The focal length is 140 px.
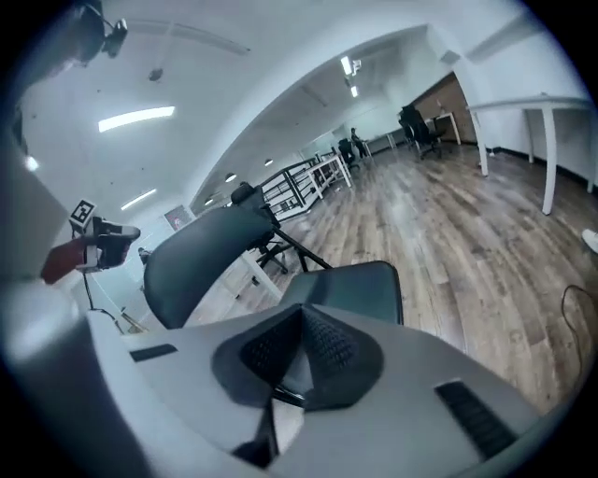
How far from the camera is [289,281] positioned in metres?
1.264

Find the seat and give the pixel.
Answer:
(355, 285)

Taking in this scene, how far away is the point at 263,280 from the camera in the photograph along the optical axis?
90.3cm
